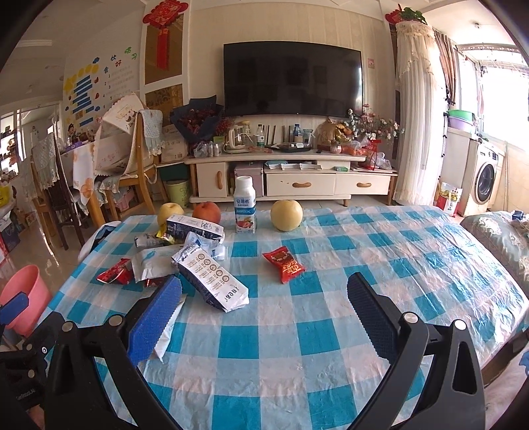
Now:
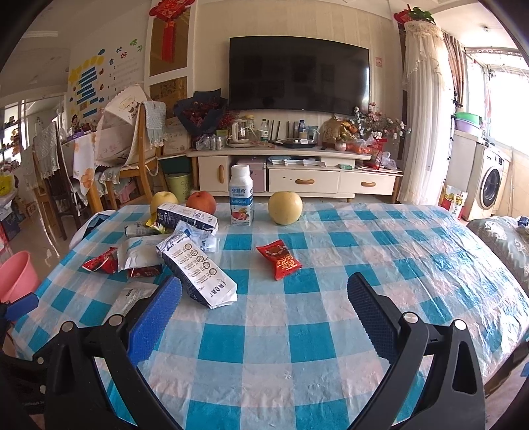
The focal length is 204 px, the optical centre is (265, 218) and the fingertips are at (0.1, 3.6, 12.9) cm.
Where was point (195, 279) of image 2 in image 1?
[210, 286]
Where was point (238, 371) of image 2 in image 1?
[255, 366]
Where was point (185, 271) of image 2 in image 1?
[200, 279]
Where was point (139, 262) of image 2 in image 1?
[155, 273]
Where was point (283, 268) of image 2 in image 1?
[289, 272]
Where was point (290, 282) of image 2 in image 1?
[295, 285]
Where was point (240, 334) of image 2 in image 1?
[254, 333]
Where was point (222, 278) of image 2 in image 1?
[234, 284]
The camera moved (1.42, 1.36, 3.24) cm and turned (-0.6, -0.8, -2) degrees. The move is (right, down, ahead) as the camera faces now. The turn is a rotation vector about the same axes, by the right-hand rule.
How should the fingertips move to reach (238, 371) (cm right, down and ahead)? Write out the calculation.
Same point in image 1: (255, 366)
Lens distortion: too large to triangulate
Depth: about 18.3 cm
Right of the camera: about -3.1 cm
Down from the camera: about 17.4 cm
Offset = (right, down, depth) - fingertips = (-3.1, 17.4, 18.3) - (0.1, 3.6, 12.9) = (-3.2, 13.8, 5.4) cm
Between the fingers? no
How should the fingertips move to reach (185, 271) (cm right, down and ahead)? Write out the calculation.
Same point in image 1: (200, 279)
Lens distortion: too large to triangulate
Depth: about 26.9 cm
Right of the camera: about -11.5 cm
Down from the camera: about 7.4 cm
Offset = (right, down, depth) - fingertips = (-11.5, 7.4, 26.9) - (0.1, 3.6, 12.9) = (-11.6, 3.8, 14.0) cm
Between the fingers? no
